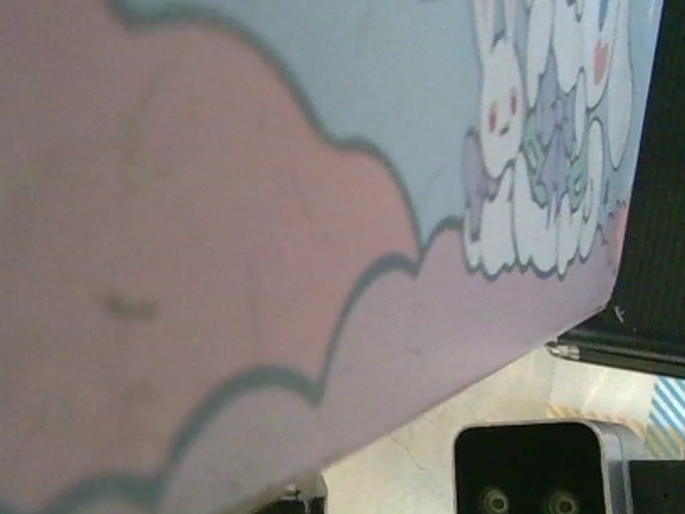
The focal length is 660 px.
Operator: Which is nearer to us in this shot, the surface at <674, 398> or the surface at <477, 467>?
Robot: the surface at <477, 467>
Operator: 750 millimeters — is the surface at <680, 94> closer than that to the camera? (Y/N)
Robot: Y
Operator: Length of the straight line joining the surface at <304, 506> and the surface at <680, 94>? No need to be exact.
Robot: ~454 millimeters
Operator: Let me know whether the surface at <670, 326> is farther from the camera than 560 millimeters. (Y/N)
Robot: N
Operator: How far apart are the surface at <625, 499> and the surface at <670, 326> in real space, point to point? No need to be exact.
Robot: ~267 millimeters
